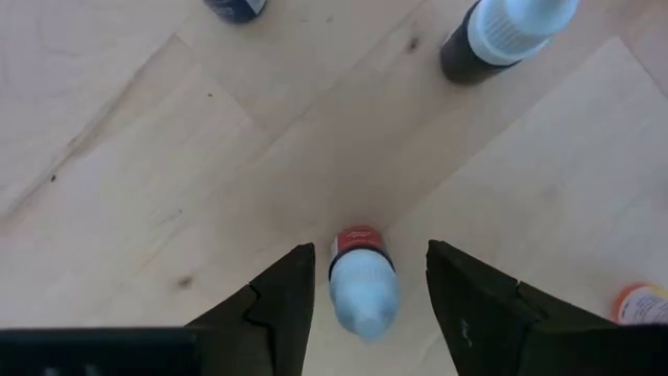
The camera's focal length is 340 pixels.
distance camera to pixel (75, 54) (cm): 9.9
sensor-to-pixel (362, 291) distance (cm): 7.6
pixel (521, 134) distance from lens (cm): 10.4
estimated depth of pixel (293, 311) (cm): 7.5
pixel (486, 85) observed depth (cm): 10.2
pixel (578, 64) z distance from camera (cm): 10.2
